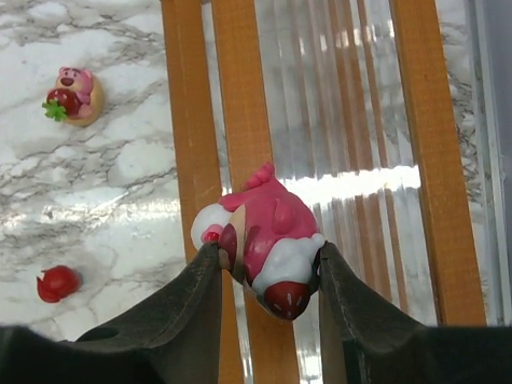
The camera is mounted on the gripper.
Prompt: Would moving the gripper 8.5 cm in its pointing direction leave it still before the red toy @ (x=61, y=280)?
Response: Yes.

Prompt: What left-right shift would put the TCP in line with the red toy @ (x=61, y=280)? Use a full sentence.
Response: Lining my fingers up with the red toy @ (x=61, y=280) takes a sideways move of 22.3 cm to the left.

